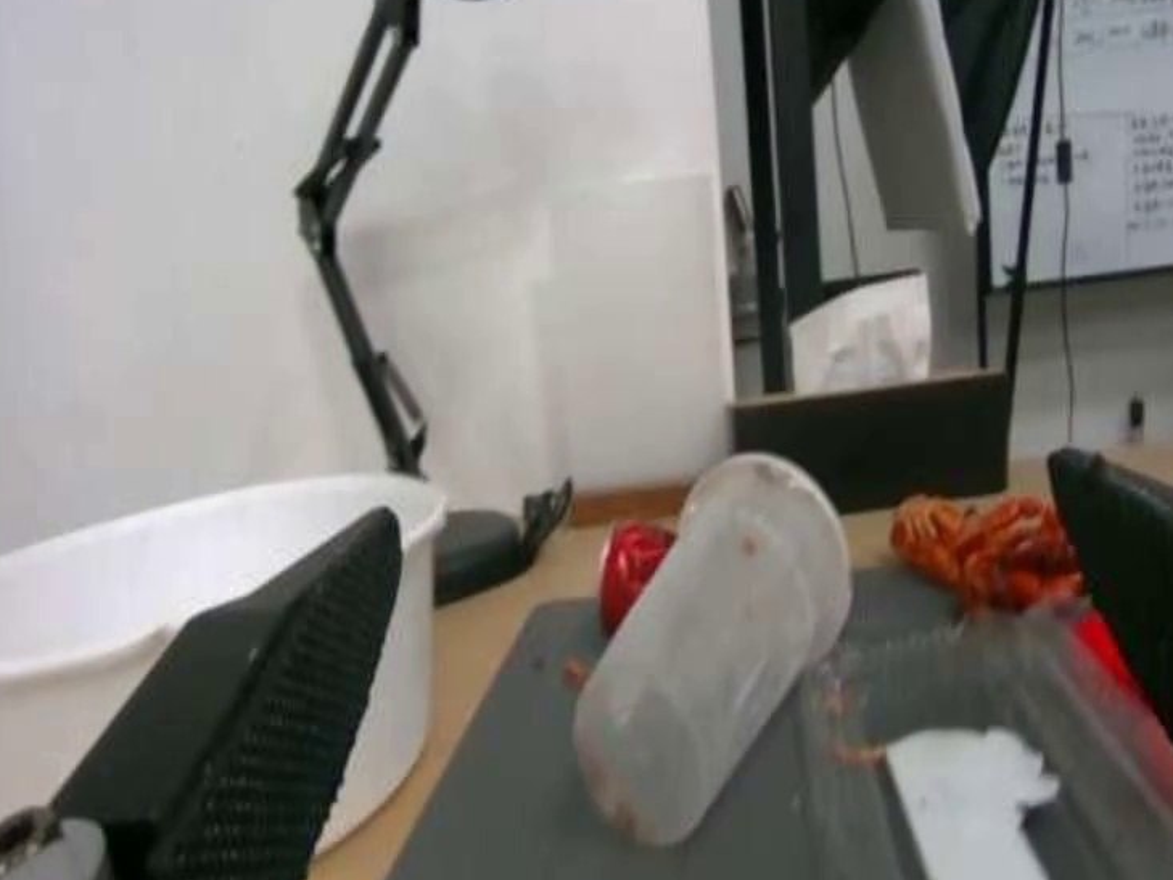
| depth of the cup | 30 centimeters |
| the cup span across | 8 centimeters |
